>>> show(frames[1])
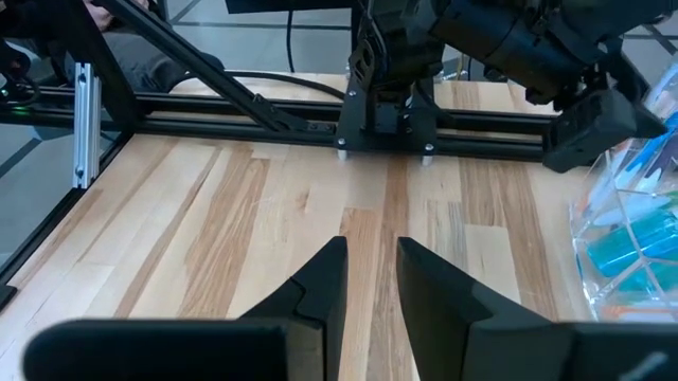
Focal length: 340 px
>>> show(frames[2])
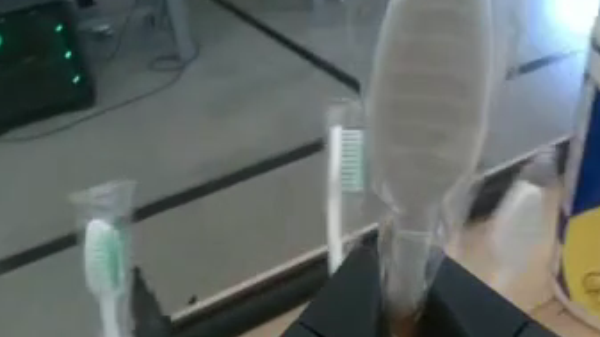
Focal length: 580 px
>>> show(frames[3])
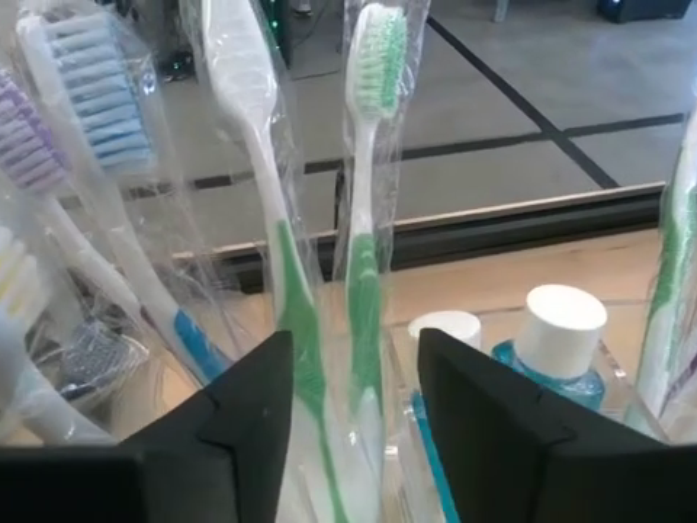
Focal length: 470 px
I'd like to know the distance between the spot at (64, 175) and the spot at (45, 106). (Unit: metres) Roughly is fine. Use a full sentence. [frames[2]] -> The spot at (45, 106) lies at a distance from the spot at (64, 175) of about 0.6 m.
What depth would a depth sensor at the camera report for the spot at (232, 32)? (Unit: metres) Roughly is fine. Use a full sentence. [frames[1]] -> Along the camera's viewing axis, the spot at (232, 32) is 2.6 m out.
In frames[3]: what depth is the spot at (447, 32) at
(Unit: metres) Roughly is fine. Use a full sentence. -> The z-distance from the camera to the spot at (447, 32) is 3.2 m.
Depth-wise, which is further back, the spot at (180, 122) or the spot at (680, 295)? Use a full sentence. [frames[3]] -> Between the spot at (180, 122) and the spot at (680, 295), the one lying at greater depth is the spot at (180, 122).
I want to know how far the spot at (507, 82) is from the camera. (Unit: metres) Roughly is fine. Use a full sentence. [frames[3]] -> Measured from the camera, the spot at (507, 82) is 2.6 m away.
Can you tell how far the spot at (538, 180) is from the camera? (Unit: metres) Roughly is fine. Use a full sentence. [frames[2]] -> Measured from the camera, the spot at (538, 180) is 0.5 m away.
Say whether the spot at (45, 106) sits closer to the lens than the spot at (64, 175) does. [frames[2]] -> no
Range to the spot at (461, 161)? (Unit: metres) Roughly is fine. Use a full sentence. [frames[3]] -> Seen from the camera, the spot at (461, 161) lies at a depth of 2.0 m.
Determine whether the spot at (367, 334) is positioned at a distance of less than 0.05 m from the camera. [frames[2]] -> no
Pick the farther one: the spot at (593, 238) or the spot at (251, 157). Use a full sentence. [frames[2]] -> For the spot at (593, 238) versus the spot at (251, 157), the deeper object is the spot at (251, 157).
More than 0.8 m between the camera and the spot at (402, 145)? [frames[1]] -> no
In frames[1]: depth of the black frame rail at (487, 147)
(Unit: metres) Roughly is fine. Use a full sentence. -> The camera sees the black frame rail at (487, 147) at a depth of 0.4 m.
